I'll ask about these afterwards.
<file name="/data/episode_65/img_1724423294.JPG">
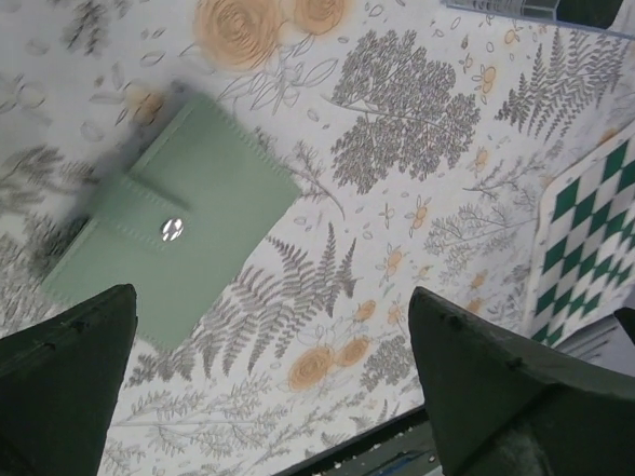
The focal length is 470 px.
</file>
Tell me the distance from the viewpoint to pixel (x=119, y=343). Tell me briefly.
Roughly 12.9 centimetres.
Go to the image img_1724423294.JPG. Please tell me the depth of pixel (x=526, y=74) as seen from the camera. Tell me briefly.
Approximately 32.2 centimetres.
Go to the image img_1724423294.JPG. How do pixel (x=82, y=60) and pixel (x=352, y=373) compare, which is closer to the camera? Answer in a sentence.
The closer one is pixel (x=82, y=60).
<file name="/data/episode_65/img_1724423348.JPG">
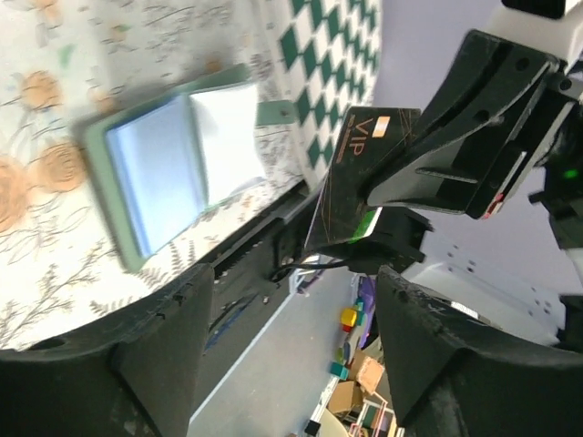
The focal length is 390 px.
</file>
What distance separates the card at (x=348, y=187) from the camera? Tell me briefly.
Estimated at 21.3 centimetres.
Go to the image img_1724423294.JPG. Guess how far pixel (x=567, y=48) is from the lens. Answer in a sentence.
The camera is 33.6 centimetres from pixel (x=567, y=48).
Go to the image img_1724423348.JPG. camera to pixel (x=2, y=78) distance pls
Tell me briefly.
Estimated at 17.6 centimetres.
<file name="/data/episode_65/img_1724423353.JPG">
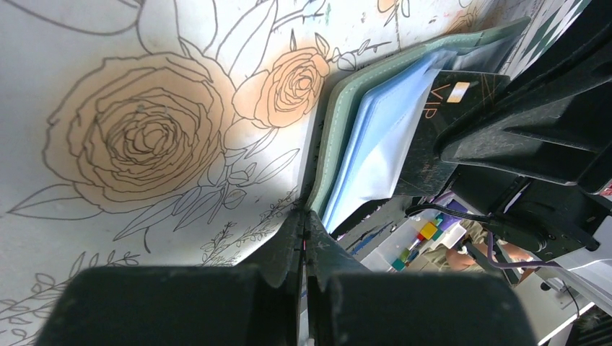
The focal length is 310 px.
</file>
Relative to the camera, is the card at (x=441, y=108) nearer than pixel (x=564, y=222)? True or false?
True
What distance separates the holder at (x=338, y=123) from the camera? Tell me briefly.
Looks like 11.2 centimetres.
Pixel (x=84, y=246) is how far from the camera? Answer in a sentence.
I'd estimate 7.4 centimetres.
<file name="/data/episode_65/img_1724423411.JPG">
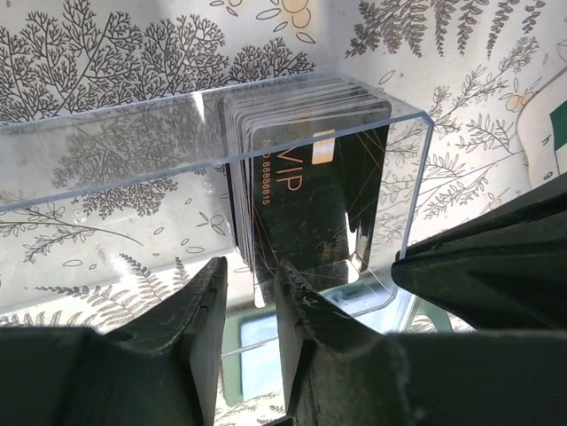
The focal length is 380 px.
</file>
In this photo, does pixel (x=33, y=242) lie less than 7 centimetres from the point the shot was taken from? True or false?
False
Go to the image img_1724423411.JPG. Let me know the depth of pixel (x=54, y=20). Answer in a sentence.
The camera is 12.4 centimetres from pixel (x=54, y=20).
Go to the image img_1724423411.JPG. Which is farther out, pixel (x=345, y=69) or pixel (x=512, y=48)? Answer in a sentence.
Pixel (x=512, y=48) lies farther out.
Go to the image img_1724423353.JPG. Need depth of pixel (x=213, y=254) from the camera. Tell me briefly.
Depth: 12.0 centimetres.
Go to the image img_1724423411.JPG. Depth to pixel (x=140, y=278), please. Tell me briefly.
Around 19.6 centimetres.
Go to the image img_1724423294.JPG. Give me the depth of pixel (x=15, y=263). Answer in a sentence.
It's about 17.5 centimetres away.
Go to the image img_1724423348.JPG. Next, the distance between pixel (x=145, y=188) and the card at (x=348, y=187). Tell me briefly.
Around 13.2 centimetres, point to point.
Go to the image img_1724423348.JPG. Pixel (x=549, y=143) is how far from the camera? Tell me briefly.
Depth: 25.4 centimetres.
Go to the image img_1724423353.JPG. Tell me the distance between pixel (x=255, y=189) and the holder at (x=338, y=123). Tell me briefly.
Estimated: 3.8 centimetres.
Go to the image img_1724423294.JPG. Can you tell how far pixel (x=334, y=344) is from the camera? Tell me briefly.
Depth: 34.1 centimetres.
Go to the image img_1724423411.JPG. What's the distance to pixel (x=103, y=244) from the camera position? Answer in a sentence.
The depth is 17.7 centimetres.
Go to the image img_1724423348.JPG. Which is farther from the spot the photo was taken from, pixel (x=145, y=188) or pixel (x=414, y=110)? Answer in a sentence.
Pixel (x=145, y=188) is deeper.
